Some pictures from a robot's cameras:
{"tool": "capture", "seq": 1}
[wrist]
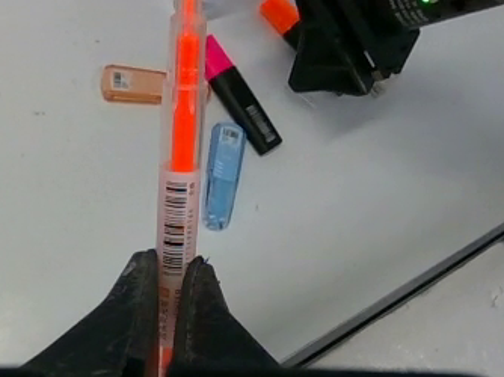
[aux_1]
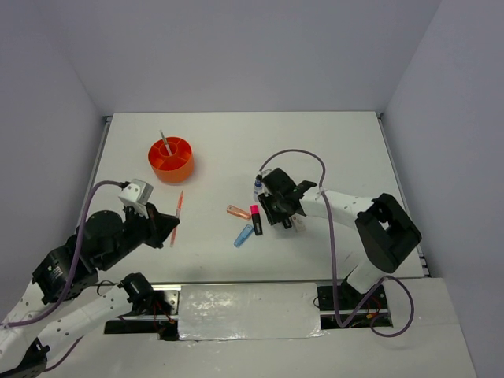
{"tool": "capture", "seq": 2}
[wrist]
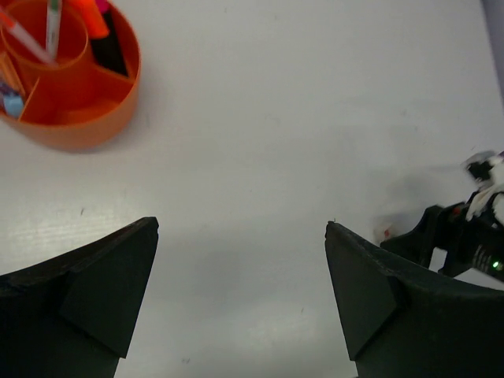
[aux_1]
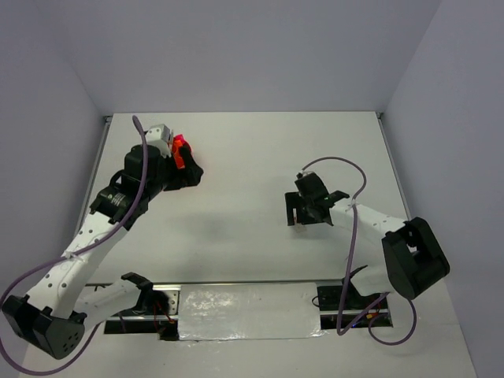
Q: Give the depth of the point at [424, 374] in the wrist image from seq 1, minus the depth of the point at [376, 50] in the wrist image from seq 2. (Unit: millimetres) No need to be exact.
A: -515mm
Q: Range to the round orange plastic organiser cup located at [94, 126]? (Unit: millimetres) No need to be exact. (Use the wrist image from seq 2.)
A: about 292mm
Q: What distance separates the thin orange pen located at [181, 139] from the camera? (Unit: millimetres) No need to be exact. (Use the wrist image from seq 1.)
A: about 134mm
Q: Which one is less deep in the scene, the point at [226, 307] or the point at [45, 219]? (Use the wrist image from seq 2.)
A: the point at [45, 219]
